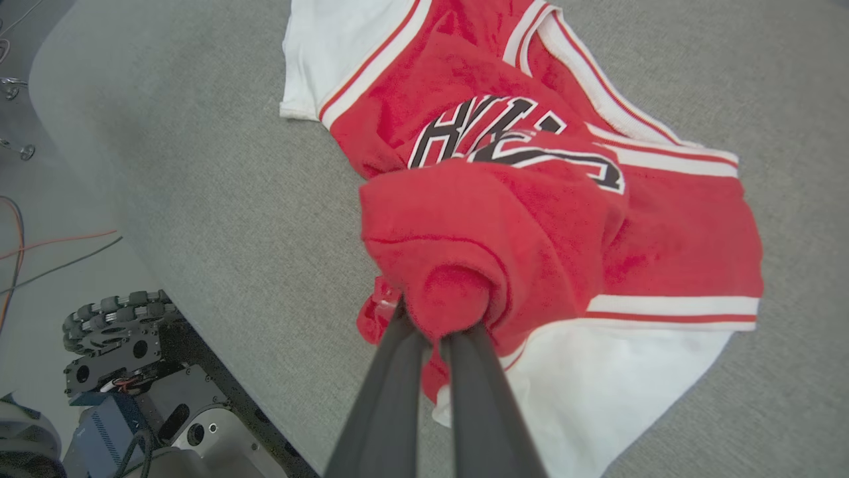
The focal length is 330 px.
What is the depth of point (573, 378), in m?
0.156
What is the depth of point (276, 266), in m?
0.211
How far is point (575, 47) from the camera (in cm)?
20.1
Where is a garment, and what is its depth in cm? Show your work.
Position in the image: (455, 108)
Opposite edges: (287, 28), (701, 373)
Apparent size = sqrt((701 - 287)^2 + (373 - 28)^2) = 539 px
Actual size: about 34.3 cm
Distance = focal length * actual size / apparent size = 330 * 34.3 / 539 = 21.0 cm
